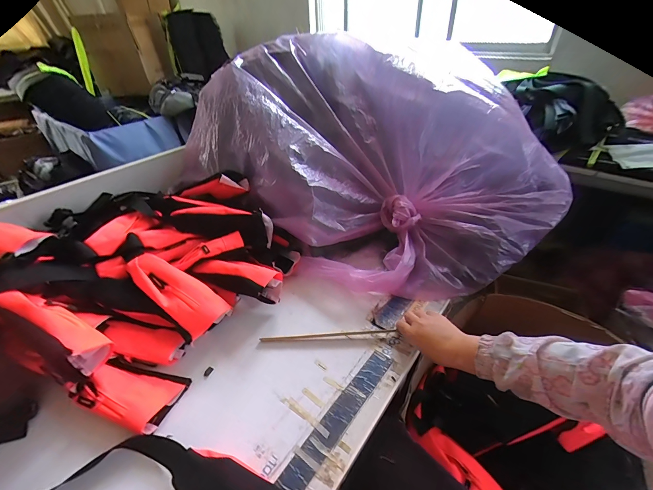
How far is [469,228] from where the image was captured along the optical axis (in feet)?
2.198

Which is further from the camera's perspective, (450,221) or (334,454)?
(450,221)

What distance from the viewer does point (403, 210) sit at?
2.370 ft

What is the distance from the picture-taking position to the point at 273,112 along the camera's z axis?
826 mm

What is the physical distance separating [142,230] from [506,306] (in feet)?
3.500

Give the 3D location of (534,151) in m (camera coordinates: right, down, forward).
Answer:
(0.493, -0.222, 0.718)

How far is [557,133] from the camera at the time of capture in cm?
120.6

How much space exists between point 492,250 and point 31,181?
231.8cm

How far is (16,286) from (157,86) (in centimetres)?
215.8

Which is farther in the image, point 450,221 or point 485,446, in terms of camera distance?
point 485,446

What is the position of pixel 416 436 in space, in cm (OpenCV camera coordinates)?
(23.8, 50.7, 80.2)

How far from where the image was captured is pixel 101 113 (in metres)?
2.079

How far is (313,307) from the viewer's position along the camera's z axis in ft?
2.239

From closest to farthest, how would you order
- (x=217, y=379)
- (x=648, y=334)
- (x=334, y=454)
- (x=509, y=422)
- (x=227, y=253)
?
(x=334, y=454) → (x=217, y=379) → (x=227, y=253) → (x=509, y=422) → (x=648, y=334)

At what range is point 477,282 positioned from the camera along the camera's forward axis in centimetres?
66.9

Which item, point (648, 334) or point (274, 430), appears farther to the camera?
point (648, 334)

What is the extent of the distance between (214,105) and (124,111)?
6.541 ft

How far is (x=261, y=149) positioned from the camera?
785mm

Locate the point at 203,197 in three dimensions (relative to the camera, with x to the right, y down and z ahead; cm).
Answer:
(-33.1, -12.8, 81.4)

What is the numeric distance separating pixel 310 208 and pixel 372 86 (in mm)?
453

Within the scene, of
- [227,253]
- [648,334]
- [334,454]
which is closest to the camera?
[334,454]

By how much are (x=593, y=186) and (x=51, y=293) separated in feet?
5.545

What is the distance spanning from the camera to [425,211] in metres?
0.732
